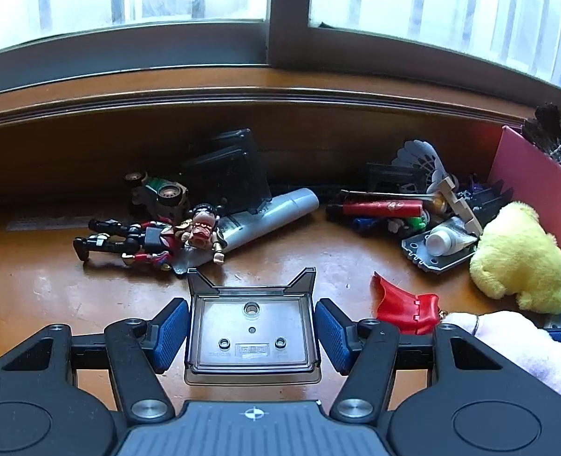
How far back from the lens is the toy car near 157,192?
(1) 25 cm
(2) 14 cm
(1) 25 cm
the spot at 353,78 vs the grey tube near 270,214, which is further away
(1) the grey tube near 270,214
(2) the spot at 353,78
(2) the spot at 353,78
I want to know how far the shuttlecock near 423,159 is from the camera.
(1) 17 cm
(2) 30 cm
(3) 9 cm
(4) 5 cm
(2) 30 cm
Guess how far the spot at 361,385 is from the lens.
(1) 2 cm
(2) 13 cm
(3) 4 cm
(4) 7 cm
(4) 7 cm
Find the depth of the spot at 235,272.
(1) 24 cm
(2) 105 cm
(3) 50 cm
(1) 24 cm
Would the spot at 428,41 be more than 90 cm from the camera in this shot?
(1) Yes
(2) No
(2) No
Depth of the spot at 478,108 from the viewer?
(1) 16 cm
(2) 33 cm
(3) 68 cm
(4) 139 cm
(2) 33 cm
